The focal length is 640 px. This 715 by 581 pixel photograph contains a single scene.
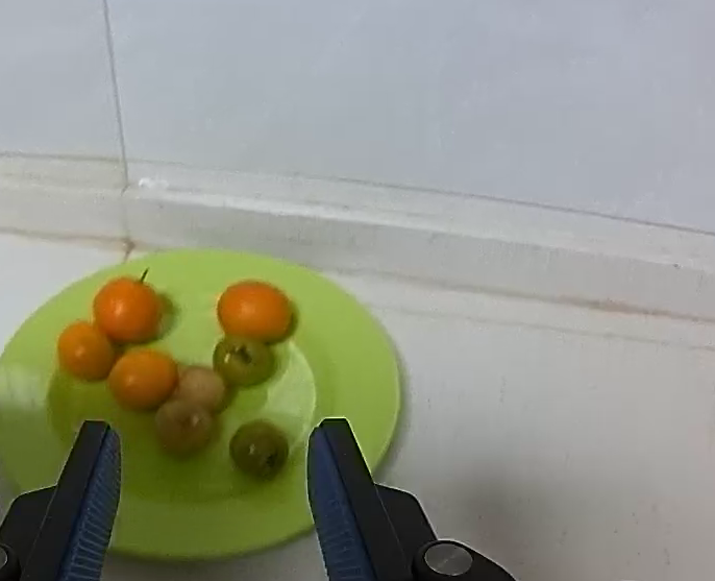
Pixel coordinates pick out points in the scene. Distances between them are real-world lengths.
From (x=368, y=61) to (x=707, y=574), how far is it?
1.107 feet

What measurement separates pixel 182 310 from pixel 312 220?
10.1 centimetres

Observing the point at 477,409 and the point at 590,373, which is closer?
the point at 477,409

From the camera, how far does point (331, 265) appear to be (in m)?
0.432

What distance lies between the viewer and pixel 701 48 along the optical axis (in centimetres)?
32.7

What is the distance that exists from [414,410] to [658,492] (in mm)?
147

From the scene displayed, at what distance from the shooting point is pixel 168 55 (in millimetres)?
363

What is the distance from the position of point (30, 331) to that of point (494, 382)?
0.271 meters

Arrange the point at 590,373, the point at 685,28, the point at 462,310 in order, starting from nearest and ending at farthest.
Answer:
the point at 685,28 → the point at 590,373 → the point at 462,310

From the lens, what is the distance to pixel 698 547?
0.937 ft

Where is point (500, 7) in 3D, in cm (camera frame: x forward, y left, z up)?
(33.0, -8.6, 15.4)

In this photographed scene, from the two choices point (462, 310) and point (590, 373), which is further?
point (462, 310)

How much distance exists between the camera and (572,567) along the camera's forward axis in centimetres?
27.6

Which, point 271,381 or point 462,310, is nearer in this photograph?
point 271,381

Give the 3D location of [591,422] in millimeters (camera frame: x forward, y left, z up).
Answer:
(349, -137, -75)

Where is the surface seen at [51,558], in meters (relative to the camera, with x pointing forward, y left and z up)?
(0.074, 0.039, -0.037)

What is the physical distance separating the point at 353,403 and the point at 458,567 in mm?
247

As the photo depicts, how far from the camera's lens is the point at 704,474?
323mm

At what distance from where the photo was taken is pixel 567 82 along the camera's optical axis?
352 millimetres

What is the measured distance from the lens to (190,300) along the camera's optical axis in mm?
383

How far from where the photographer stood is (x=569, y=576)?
273 millimetres

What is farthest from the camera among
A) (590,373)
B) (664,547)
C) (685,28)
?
(590,373)

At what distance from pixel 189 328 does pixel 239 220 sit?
8.6 centimetres
